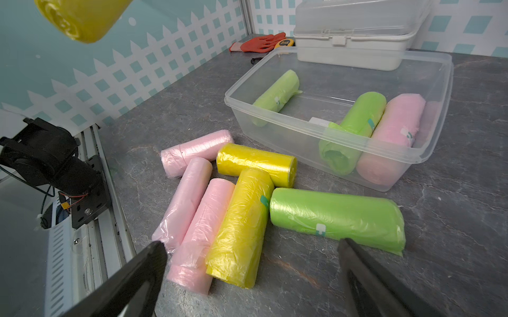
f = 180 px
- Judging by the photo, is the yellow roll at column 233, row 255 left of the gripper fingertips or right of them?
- Left.
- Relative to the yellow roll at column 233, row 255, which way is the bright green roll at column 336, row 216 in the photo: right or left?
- Right.
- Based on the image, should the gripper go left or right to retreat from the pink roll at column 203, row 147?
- Right.
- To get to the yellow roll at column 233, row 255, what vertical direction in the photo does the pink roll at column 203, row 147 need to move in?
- Down.
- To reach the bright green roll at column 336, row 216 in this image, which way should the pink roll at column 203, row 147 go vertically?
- Down.
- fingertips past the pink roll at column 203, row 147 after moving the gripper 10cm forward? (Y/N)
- N.
